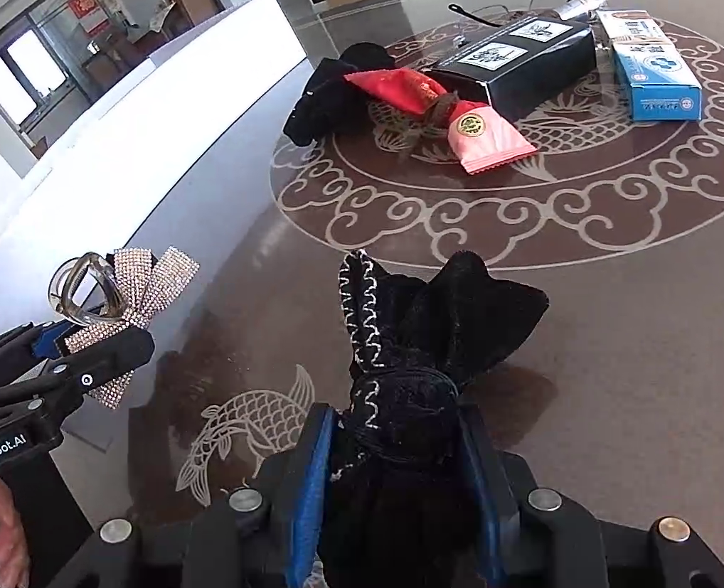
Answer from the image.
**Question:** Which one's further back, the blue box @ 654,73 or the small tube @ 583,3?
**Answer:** the small tube

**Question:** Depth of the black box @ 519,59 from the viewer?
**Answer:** 20.9 centimetres

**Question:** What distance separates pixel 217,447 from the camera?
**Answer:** 17.4 centimetres

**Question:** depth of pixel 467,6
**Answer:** 39.7 centimetres

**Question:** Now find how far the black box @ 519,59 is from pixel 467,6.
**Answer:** 26.4 centimetres

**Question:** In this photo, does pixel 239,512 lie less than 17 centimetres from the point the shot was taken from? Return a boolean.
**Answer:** true

